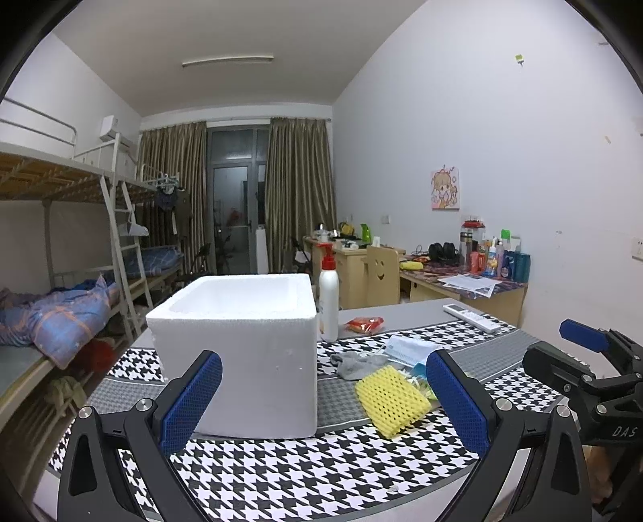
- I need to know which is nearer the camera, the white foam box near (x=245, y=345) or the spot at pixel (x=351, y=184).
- The white foam box near (x=245, y=345) is in front.
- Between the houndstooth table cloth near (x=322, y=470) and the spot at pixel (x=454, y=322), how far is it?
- I get 0.50 m.
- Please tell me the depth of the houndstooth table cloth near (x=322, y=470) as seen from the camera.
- Estimated at 0.20 m.
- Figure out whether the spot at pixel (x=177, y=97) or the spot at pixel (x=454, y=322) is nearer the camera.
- The spot at pixel (x=454, y=322) is closest.
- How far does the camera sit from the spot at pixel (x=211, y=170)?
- Close to 3.34 m.
